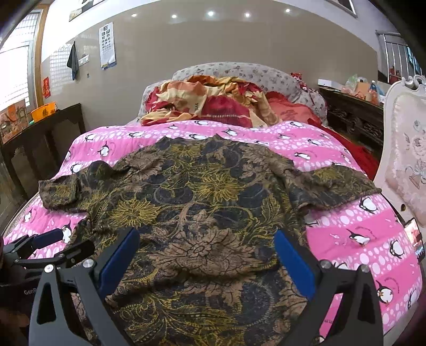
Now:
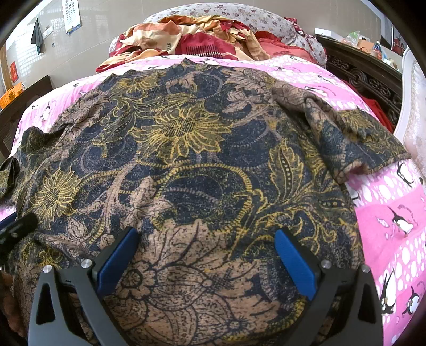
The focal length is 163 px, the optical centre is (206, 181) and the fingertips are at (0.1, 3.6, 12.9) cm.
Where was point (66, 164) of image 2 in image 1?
[140, 196]
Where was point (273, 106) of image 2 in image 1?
[268, 173]
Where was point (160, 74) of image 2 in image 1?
[201, 146]
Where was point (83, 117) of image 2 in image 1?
[147, 166]
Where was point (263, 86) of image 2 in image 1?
[264, 159]
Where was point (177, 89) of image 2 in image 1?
[213, 160]
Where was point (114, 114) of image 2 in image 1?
[174, 170]
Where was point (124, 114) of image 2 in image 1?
[181, 172]
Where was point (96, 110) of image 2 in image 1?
[157, 163]
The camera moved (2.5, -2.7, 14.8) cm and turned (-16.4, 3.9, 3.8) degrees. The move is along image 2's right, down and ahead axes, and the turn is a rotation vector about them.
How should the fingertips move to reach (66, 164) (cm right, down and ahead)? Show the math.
Same point in image 1: (140, 196)
Lens distortion: too large to triangulate
Estimated depth ~ 14.9 cm
Right of the camera ~ -17.7 cm
Down from the camera ~ -2.2 cm
Offset = (right, down, depth) - fingertips = (-17.7, -2.2, 14.9) - (0.1, 3.6, 12.9) = (-17.8, -5.8, 2.0) cm
Would the fingertips close on that exact spot? no
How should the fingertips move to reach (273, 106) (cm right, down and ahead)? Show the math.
Same point in image 1: (268, 173)
Lens distortion: too large to triangulate
Estimated depth ~ 17.5 cm
Right of the camera ~ 8.4 cm
Down from the camera ~ -9.4 cm
Offset = (right, down, depth) - fingertips = (8.4, -9.4, 17.5) - (0.1, 3.6, 12.9) = (8.3, -13.0, 4.6) cm
Would the fingertips close on that exact spot? no
